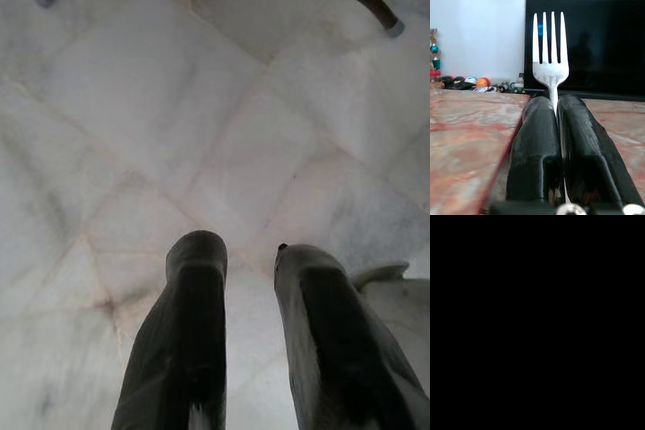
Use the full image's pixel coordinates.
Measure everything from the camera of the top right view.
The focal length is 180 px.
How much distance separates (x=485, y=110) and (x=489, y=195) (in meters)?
0.396

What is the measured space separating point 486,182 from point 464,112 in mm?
370

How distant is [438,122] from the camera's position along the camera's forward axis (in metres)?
0.568

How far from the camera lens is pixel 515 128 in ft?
1.851

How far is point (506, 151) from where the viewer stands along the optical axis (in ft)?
1.494

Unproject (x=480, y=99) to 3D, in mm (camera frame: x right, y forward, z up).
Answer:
(-264, 823, 36)

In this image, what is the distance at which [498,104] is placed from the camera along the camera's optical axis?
30.33 inches

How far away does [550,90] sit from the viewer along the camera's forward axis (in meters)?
0.108

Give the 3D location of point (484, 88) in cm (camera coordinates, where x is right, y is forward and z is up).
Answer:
(-39.5, 134.1, 14.2)

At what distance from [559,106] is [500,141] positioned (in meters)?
0.422

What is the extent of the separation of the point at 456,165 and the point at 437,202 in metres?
0.093

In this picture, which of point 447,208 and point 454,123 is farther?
point 454,123

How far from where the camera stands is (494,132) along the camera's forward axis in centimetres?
52.9

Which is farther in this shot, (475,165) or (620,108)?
(620,108)

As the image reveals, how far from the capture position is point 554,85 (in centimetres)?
10.9

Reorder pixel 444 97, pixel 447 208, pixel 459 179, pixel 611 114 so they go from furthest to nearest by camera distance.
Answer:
pixel 444 97, pixel 611 114, pixel 459 179, pixel 447 208

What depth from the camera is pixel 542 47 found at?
125 mm

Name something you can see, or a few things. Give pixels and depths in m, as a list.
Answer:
- fork (551,71): 0.114 m
